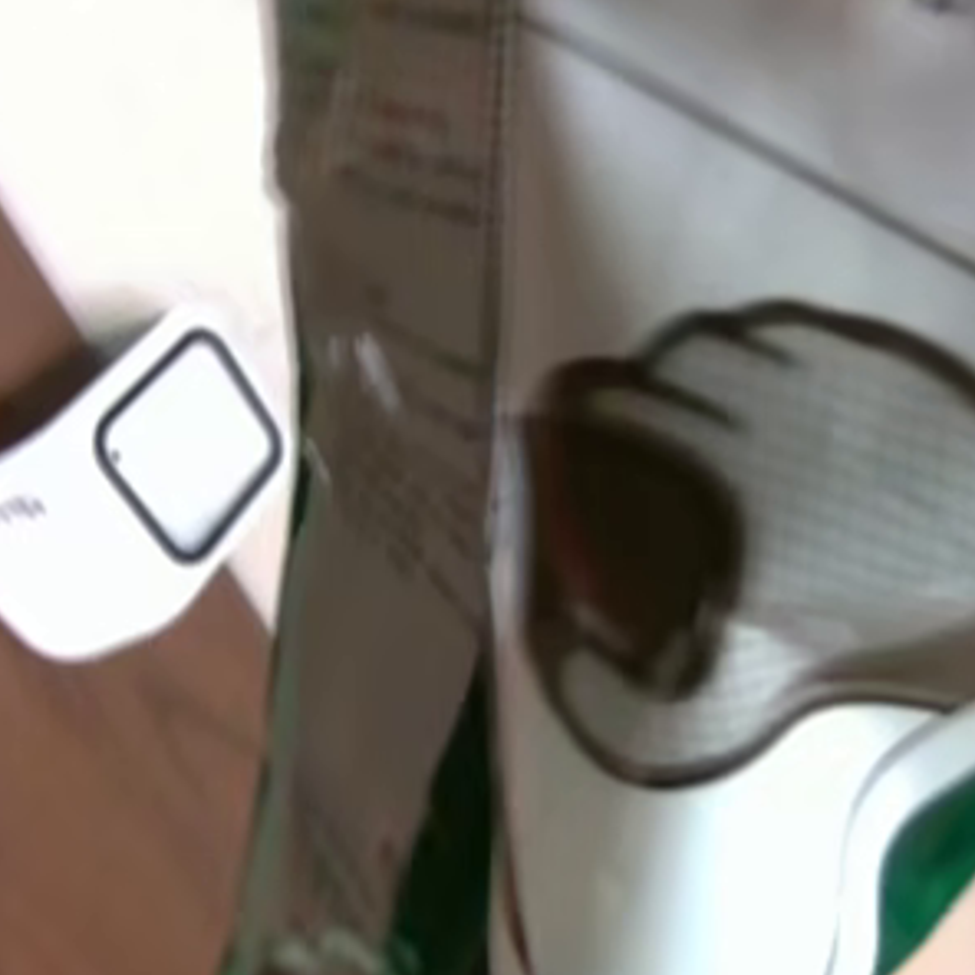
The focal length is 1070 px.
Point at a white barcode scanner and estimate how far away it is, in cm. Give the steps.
Pixel: (83, 525)
Endpoints: (60, 409), (196, 596)
Size in pixels = √((196 - 60)² + (596 - 409)²) = 231 px
Real size ≈ 8.7 cm
Distance from the camera = focal length · real size / size in pixels = 1070 · 8.7 / 231 = 40.3 cm
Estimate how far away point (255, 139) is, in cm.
45.6
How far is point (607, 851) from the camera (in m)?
0.065
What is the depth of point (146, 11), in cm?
42.9
